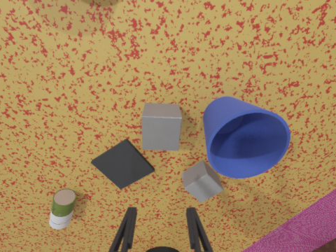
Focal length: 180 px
(1) What is the distance that the fingertips are from the block seen at x=161, y=127?
Solution: 3.7 inches.
(2) Determine if the end effector, advanced 9 inches along its pointing direction, would still be short of the battery seen at x=62, y=208. True or false?
Solution: False.
(3) teleop check: sideways distance from claw to the battery seen at x=62, y=208?
Solution: 6.1 inches to the left.
(4) Left or right of the claw is the cup seen at x=244, y=138?
Solution: Right.
(5) distance from camera to the cup seen at x=244, y=138?
Solution: 8.9 inches.
(6) Relative to where the hand is now, is the tile seen at x=123, y=164 left or right?
Solution: Left.
